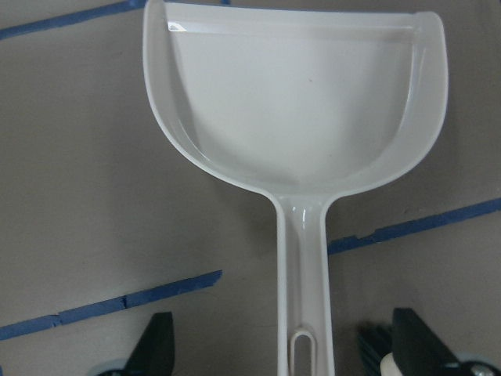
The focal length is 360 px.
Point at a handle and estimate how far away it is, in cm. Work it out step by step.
Position in the image: (305, 325)
Opposite edges: (278, 286), (328, 286)
Size in pixels = 328 − 278 = 50 px
True size ≈ 2.9 cm
Distance = focal length × true size ÷ size in pixels = 360 × 2.9 ÷ 50 = 20.9 cm
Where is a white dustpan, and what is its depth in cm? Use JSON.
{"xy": [307, 109], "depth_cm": 30.2}
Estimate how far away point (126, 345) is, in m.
0.28
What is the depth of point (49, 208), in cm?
28.9
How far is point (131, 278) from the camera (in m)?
0.28
